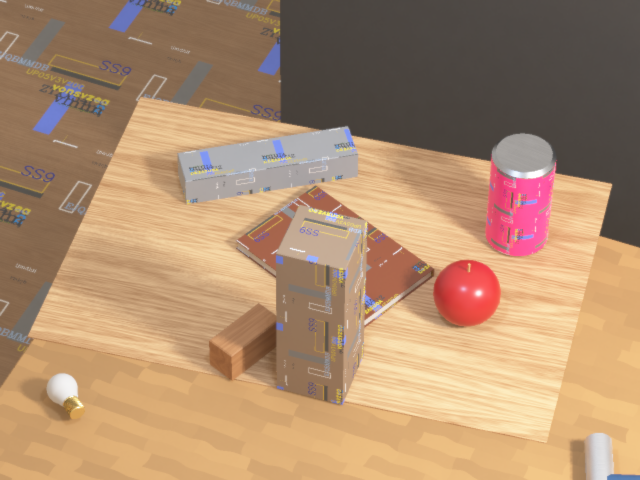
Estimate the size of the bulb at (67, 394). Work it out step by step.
True span: about 4.8 cm
Opposite edges: (51, 378), (84, 411)
Span in pixels = sqrt((84 - 51)^2 + (411 - 378)^2) = 47 px
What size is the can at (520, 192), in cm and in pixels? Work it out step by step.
True span: about 13.2 cm
Opposite edges: (515, 256), (525, 134)
Span in pixels = sqrt((525 - 515)^2 + (256 - 134)^2) = 122 px
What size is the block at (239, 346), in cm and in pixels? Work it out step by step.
True span: about 7.8 cm
Opposite edges: (213, 366), (275, 319)
Span in pixels = sqrt((275 - 213)^2 + (366 - 319)^2) = 78 px
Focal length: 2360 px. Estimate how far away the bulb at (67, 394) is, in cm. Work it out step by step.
Distance = focal length * true span / span in pixels = 2360 * 4.8 / 47 = 241.0 cm
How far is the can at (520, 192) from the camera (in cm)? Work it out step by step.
Distance = focal length * true span / span in pixels = 2360 * 13.2 / 122 = 255.3 cm
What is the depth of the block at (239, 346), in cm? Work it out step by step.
Distance = focal length * true span / span in pixels = 2360 * 7.8 / 78 = 236.0 cm
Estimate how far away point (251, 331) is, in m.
2.345
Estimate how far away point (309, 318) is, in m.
2.254
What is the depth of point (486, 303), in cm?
236.6
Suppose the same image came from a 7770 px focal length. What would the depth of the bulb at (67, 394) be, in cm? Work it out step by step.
Distance = focal length * true span / span in pixels = 7770 * 4.8 / 47 = 793.5 cm
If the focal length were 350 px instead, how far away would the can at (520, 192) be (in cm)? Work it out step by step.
Distance = focal length * true span / span in pixels = 350 * 13.2 / 122 = 37.9 cm
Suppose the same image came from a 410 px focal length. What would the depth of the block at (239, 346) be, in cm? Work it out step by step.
Distance = focal length * true span / span in pixels = 410 * 7.8 / 78 = 41.0 cm
